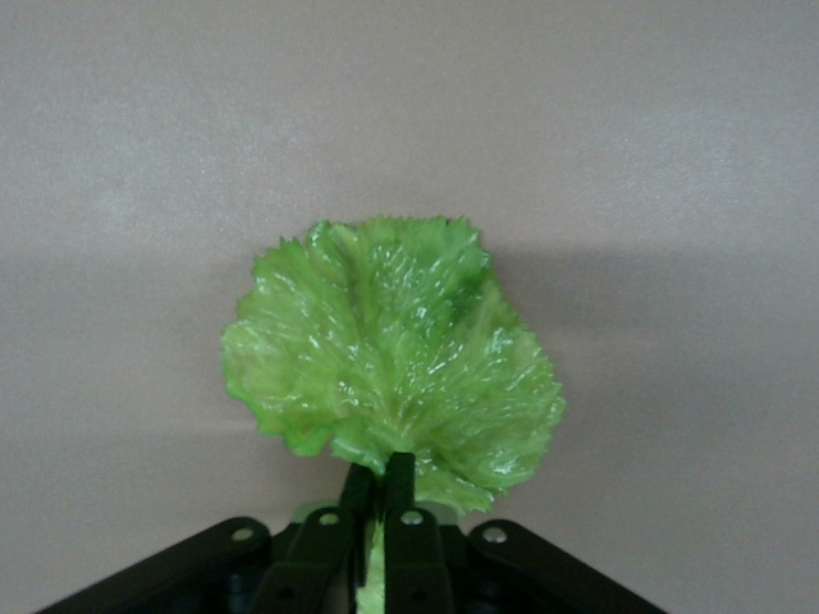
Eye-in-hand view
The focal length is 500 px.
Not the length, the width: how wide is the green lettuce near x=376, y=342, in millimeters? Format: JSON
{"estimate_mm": 112}
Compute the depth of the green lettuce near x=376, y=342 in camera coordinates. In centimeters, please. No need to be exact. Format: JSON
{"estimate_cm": 16}
